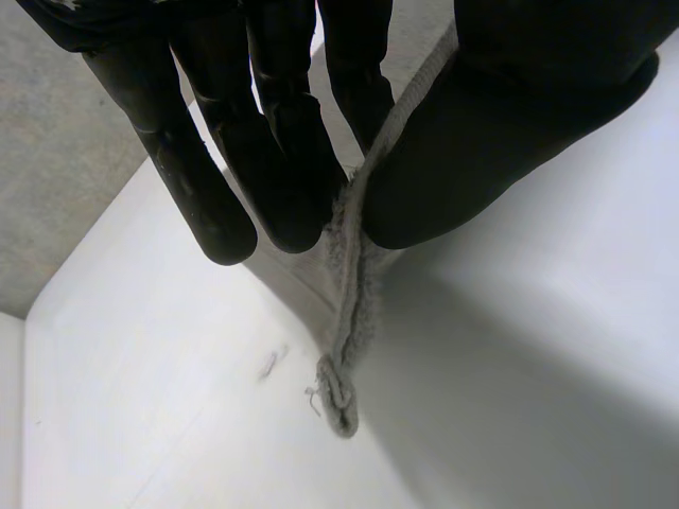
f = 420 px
Input: Does pixel (71, 358) fall at a range of less than 30 inches from the camera? (yes/no)
Output: Yes.
Input: Compute the depth of pixel (415, 331) in camera coordinates. Report lengths in inches.
Output: ~8.2 inches.
Input: Is it more than 5 inches from the camera to pixel (601, 183)? (yes/no)
Output: Yes.
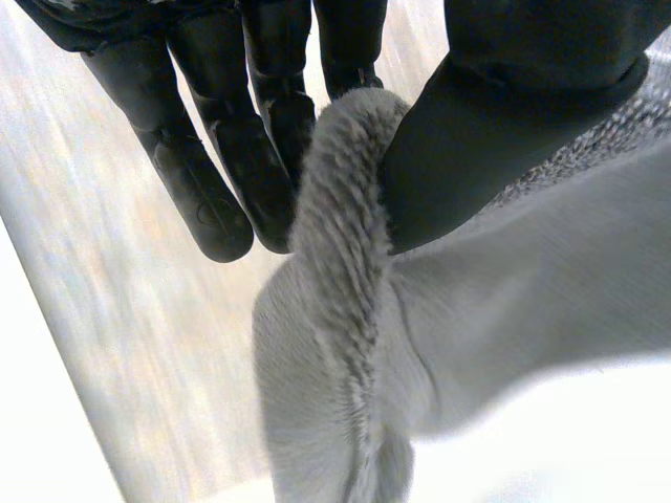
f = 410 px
Input: Does pixel (230, 303) fall at a range of less than 10 inches from the camera? (yes/no)
Output: No.
Input: Compute the depth of pixel (392, 79) in camera coordinates. Report lengths in inches.
Output: ~23.0 inches.
Input: Is it more than 10 inches from the camera to pixel (145, 275)? (yes/no)
Output: Yes.
